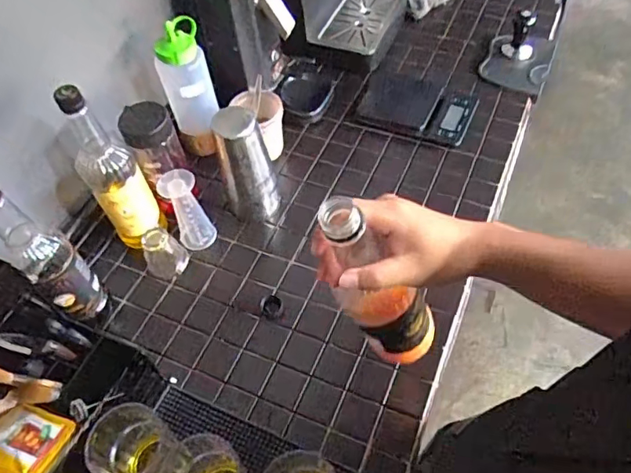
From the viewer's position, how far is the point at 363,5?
1108 millimetres

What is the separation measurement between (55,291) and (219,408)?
258 mm

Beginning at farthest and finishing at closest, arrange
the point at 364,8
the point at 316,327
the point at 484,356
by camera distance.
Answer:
the point at 484,356 > the point at 364,8 > the point at 316,327

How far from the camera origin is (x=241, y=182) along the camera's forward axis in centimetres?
79.0

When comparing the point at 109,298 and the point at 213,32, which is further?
the point at 213,32

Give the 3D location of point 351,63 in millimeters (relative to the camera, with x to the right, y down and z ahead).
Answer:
(71, -342, 1033)

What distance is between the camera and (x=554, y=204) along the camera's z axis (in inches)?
73.91

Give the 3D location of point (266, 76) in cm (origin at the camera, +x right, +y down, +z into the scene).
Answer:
(-9.0, -29.1, 95.2)

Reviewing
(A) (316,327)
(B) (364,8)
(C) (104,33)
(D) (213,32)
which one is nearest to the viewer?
(A) (316,327)

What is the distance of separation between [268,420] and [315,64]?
64.2 centimetres

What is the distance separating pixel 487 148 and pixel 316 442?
570 millimetres

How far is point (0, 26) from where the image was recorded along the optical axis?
2.435 feet

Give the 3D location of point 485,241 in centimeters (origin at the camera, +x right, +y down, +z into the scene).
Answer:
(13.7, 0.4, 42.3)

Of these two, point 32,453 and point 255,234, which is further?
point 255,234

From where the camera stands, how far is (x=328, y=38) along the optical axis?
1.03 m

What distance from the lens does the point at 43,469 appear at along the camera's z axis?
0.56 m

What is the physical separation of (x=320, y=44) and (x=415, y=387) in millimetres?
695

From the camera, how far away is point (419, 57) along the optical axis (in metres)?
1.07

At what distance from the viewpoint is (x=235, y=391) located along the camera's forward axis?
69.3 cm

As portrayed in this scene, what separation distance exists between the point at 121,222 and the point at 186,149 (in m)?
0.23

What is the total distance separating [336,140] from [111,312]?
1.544 feet

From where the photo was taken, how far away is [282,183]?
903 millimetres

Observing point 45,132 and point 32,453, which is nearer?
point 32,453
